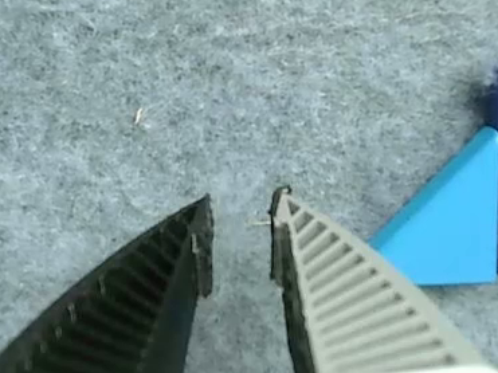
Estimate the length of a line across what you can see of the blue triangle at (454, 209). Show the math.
True size ≈ 2.1 cm
Edges: (428, 182), (497, 252)
Size in the image = √((497 - 428)² + (252 - 182)²) = 98 px
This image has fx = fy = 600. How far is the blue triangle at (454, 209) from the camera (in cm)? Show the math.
Depth = focal length × true size / size in the image = 600 × 2.1 / 98 = 12.9 cm
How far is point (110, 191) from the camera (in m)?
0.140
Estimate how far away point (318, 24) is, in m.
0.133
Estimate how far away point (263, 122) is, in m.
0.137
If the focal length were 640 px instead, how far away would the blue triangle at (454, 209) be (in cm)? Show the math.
Depth = focal length × true size / size in the image = 640 × 2.1 / 98 = 13.7 cm
